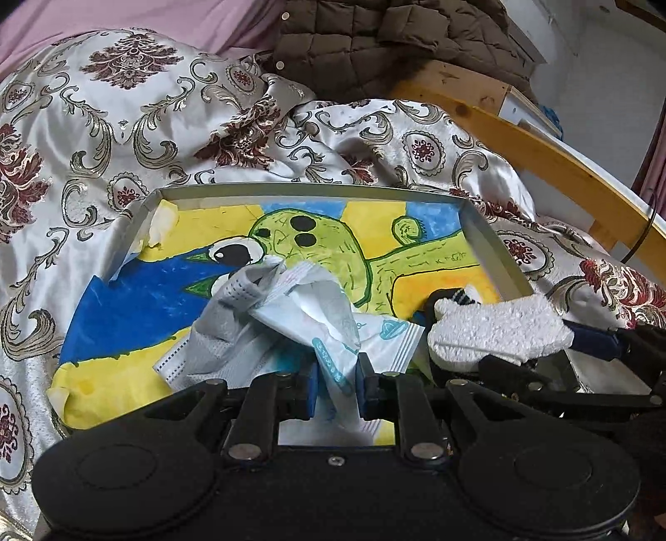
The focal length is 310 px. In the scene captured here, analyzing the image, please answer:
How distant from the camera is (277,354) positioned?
0.523ft

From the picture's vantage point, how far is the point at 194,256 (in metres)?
0.265

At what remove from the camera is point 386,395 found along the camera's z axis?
10.1cm

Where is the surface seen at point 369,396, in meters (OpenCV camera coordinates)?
(0.011, 0.037, 0.103)

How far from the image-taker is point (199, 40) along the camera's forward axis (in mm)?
573

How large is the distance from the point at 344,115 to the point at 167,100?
0.314m

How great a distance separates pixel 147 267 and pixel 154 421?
222mm

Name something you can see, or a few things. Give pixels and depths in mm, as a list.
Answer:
- patterned bedspread (104, 137): 275 mm
- shallow tray (478, 224): 324 mm

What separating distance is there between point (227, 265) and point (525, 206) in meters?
0.391

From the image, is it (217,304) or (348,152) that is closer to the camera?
(217,304)

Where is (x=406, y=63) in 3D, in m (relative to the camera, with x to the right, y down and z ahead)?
(0.144, -0.463, 0.509)

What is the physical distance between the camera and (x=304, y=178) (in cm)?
38.8

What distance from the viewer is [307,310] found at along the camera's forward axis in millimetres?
151

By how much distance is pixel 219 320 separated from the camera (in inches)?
5.39

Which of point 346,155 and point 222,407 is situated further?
point 346,155

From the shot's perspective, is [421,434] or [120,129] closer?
[421,434]

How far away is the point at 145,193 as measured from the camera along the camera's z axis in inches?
13.56

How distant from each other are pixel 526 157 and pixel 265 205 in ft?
1.286
